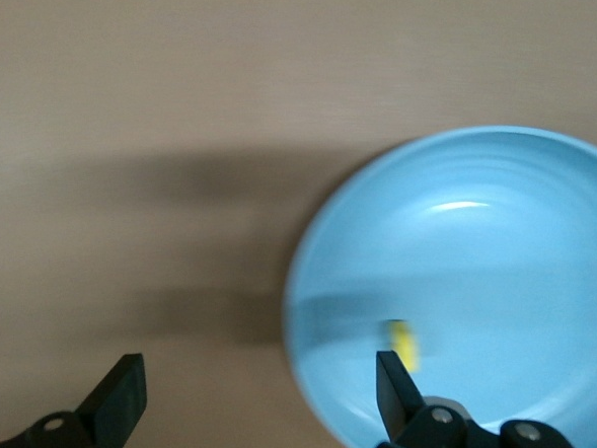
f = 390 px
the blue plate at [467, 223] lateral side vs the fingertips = right
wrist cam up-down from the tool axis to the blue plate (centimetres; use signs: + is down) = -5.0
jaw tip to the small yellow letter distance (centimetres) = 9.2
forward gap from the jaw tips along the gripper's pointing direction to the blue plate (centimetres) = 4.7
